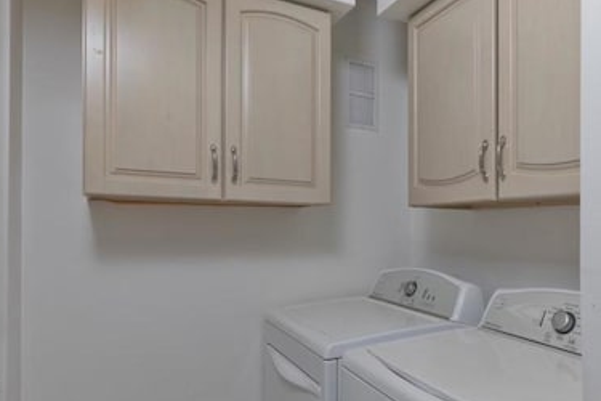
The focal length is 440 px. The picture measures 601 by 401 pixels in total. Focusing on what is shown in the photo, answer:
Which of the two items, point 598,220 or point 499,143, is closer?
point 598,220

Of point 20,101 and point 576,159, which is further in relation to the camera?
point 20,101

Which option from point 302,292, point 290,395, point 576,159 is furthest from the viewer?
point 302,292

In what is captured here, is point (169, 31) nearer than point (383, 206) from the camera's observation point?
Yes

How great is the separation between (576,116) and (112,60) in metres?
1.45

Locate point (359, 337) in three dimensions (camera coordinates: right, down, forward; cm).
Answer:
(19, 43, 136)

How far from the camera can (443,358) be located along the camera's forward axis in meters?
1.14

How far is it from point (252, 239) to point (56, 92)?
93 centimetres

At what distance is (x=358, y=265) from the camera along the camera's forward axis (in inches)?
86.9

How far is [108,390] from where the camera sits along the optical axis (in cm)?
182

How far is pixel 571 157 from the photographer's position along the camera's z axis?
1099 millimetres

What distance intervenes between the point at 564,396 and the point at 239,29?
157 cm

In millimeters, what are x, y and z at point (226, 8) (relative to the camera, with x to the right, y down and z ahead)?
(-257, -704, 1706)

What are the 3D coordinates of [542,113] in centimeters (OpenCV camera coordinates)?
(70, -25, 119)

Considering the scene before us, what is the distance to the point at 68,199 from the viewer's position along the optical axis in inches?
71.5

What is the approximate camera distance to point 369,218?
7.35ft

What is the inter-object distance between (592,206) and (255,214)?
153 cm

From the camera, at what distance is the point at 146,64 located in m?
1.63

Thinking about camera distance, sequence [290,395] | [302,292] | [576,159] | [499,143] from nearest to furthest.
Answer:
[576,159], [499,143], [290,395], [302,292]

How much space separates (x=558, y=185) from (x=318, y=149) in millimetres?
950

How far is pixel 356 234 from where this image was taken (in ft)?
7.26

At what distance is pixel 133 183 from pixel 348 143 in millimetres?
1038

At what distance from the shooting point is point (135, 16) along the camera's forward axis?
1.61m
